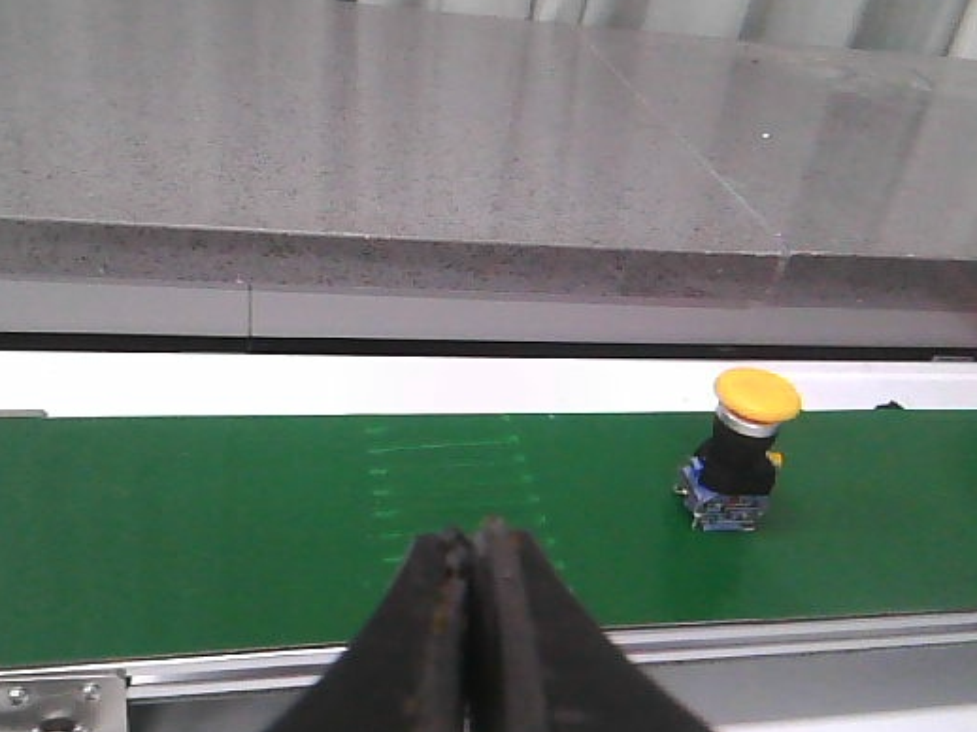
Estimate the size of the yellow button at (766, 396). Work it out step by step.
Real size ≈ 3.6 cm
Endpoints: (719, 396), (798, 396)
Size in pixels = 798 - 719 = 79 px
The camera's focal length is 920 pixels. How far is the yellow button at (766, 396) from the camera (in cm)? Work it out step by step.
Depth = focal length * real size / size in pixels = 920 * 3.6 / 79 = 41.9 cm
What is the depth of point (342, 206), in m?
0.638
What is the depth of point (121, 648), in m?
0.346
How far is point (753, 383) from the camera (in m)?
0.415
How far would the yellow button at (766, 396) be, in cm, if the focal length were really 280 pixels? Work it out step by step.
Depth = focal length * real size / size in pixels = 280 * 3.6 / 79 = 12.8 cm
